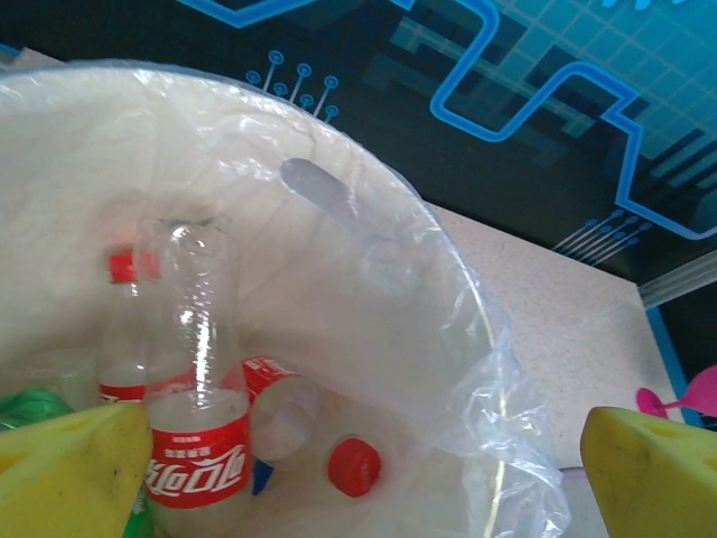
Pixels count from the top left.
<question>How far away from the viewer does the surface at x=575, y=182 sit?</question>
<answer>27.0 inches.</answer>
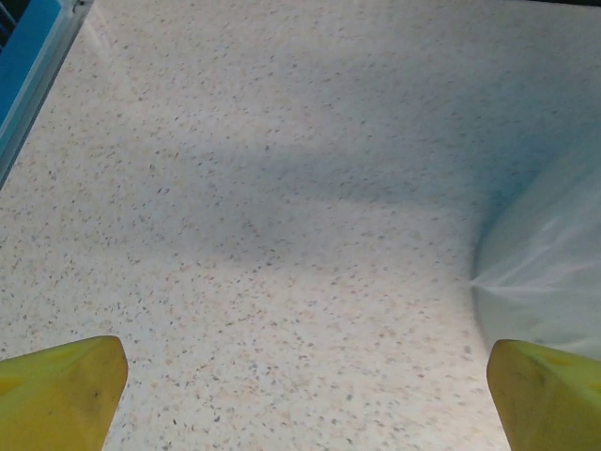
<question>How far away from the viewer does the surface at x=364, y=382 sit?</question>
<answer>10.1 inches.</answer>
